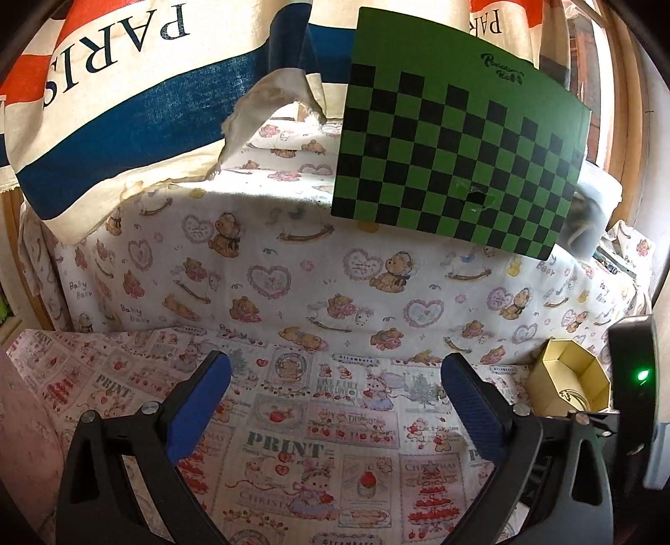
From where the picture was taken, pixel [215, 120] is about 6 inches away.
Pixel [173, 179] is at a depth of 7 inches.
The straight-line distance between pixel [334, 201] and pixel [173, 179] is 6 inches.
